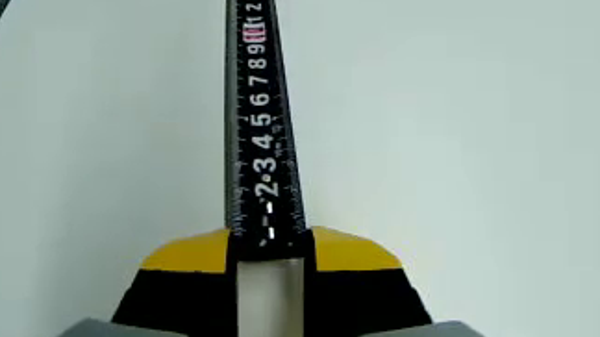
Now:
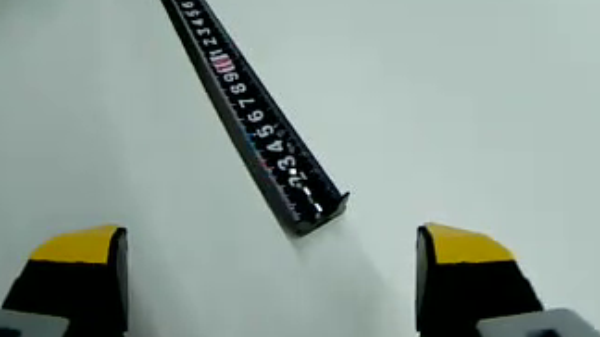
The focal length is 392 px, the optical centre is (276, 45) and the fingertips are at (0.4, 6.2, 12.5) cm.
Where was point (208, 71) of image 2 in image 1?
[233, 37]
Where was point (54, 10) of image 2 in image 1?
out of view
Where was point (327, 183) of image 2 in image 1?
[297, 209]
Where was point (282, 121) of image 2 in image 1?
[284, 115]
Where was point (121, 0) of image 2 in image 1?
out of view
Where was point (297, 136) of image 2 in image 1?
[291, 138]
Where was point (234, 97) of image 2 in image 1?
[246, 71]
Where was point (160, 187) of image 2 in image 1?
[133, 164]
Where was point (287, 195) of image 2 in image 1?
[243, 202]
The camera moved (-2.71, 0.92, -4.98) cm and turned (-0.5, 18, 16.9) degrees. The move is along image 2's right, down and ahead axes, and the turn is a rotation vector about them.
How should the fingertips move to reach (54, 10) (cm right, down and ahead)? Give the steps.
In image 1: out of view, so can't triangulate
Depth by eye: about 27.7 cm
Right of the camera: about -17.7 cm
Down from the camera: about -2.9 cm
Offset = (right, down, depth) - fingertips = (-17.7, -2.9, 27.7) - (0.4, 6.2, 12.5) = (-18.1, -9.1, 15.2) cm
Between the fingers? no
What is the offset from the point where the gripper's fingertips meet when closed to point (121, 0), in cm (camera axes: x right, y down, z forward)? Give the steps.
In image 1: out of view, so can't triangulate
Depth by eye: about 27.6 cm
Right of the camera: about -11.6 cm
Down from the camera: about -3.4 cm
Offset = (right, down, depth) - fingertips = (-11.6, -3.4, 27.6) - (0.4, 6.2, 12.5) = (-12.0, -9.6, 15.1) cm
Between the fingers? no
